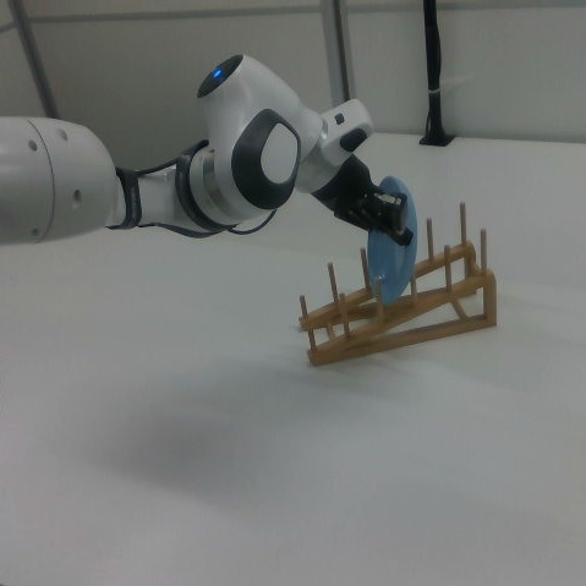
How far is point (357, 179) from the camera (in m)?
0.932
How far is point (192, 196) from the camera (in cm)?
83.5
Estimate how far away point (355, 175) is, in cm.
92.8
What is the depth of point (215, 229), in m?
0.879
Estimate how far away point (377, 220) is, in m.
0.985
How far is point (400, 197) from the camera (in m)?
0.950
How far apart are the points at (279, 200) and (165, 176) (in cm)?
14.1
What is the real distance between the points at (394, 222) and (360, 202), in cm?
5.3
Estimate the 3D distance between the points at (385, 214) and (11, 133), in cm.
51.5
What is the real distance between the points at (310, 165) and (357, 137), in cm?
6.6
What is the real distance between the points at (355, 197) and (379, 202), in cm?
3.5
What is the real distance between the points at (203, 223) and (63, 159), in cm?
25.5
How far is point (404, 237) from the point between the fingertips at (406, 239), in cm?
2.0
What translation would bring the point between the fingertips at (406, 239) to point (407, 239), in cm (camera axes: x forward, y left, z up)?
-2.1, 0.0, -0.2
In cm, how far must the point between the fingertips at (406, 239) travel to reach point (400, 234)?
2.9
